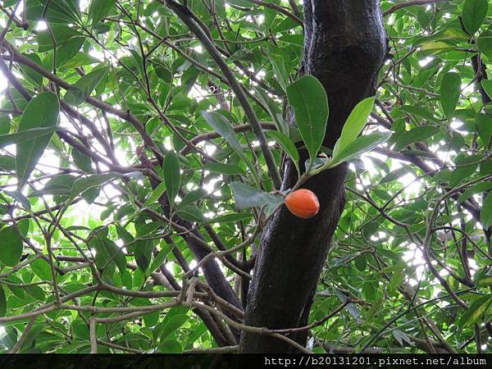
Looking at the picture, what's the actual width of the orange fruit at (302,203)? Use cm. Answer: 2.3 centimeters
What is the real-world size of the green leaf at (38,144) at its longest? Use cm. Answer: 9.3 centimeters
